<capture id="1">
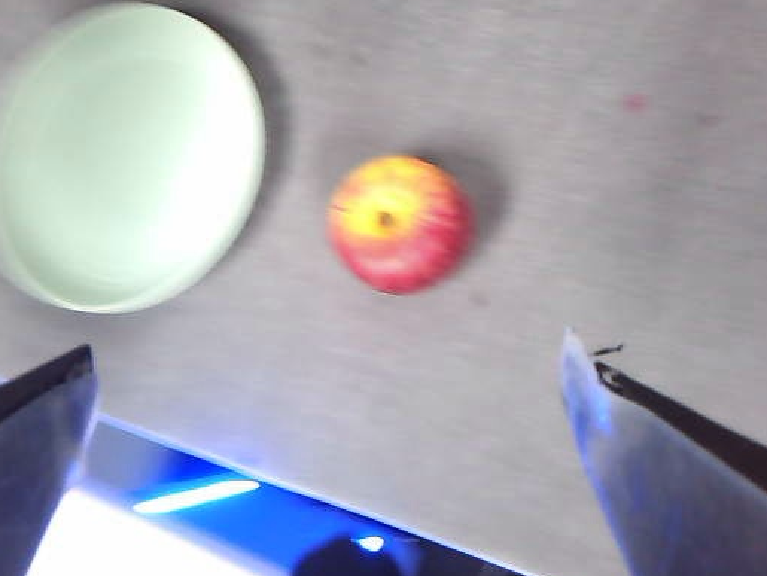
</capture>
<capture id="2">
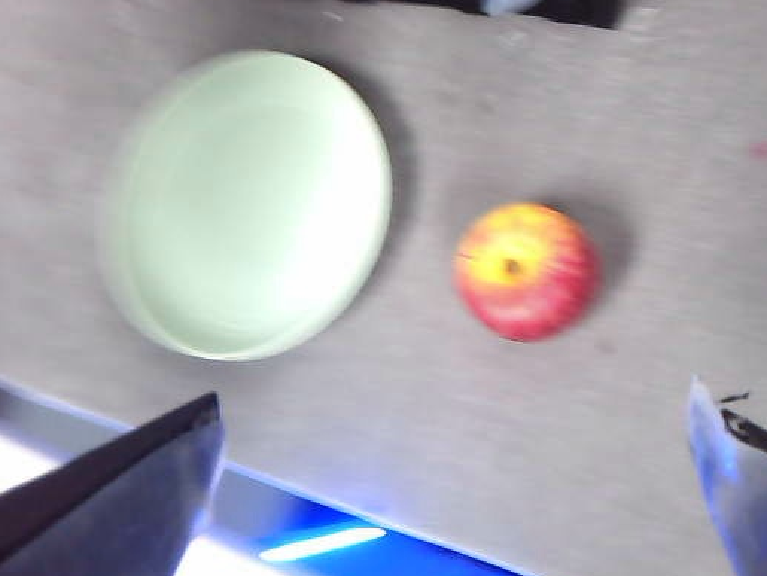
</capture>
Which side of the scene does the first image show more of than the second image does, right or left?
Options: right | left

right

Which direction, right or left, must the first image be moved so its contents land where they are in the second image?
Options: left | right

right

